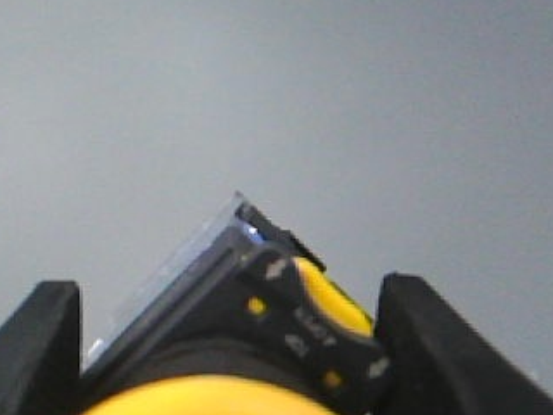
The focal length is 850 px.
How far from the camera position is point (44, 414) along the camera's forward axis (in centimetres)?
9.8

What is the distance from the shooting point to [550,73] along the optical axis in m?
1.783

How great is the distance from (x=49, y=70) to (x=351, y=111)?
703 millimetres

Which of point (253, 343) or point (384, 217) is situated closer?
point (253, 343)

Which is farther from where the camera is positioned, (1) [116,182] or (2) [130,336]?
(1) [116,182]

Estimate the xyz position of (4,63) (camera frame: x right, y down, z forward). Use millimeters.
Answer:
(-632, -334, 1959)

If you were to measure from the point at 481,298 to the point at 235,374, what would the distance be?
1.318 m

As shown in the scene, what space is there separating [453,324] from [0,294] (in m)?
1.417

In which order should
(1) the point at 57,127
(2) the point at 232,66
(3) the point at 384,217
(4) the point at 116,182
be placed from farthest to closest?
(2) the point at 232,66 → (1) the point at 57,127 → (4) the point at 116,182 → (3) the point at 384,217

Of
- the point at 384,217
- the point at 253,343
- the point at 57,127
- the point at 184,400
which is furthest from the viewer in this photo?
the point at 57,127

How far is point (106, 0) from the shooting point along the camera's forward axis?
2.131 meters

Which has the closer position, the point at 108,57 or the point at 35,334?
the point at 35,334

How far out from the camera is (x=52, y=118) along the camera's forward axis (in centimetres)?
179.0

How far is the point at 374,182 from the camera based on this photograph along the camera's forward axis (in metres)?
1.584

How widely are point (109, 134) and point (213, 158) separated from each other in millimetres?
238

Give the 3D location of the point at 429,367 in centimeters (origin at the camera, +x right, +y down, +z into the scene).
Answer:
(1.7, 1.8, 10.1)

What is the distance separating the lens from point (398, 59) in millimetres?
1856

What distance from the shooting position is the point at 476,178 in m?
1.573

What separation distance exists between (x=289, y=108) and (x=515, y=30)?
551mm

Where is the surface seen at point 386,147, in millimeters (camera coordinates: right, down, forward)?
(209, -113, 1652)

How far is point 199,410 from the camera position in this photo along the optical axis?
8.6 cm

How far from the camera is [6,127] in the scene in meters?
1.776

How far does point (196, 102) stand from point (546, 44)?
0.758 meters
